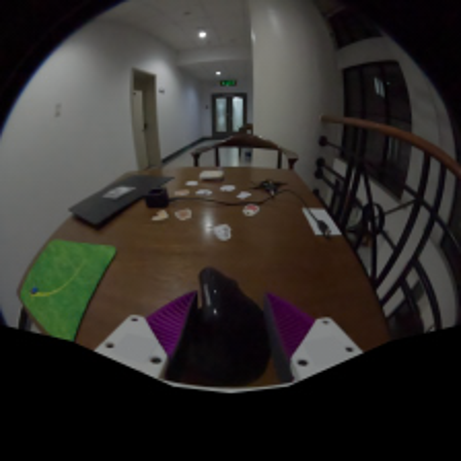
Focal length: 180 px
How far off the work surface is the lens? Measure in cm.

18.1 centimetres

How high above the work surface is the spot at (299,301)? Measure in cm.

0.0 centimetres

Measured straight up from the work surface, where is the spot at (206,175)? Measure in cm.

2.0 centimetres

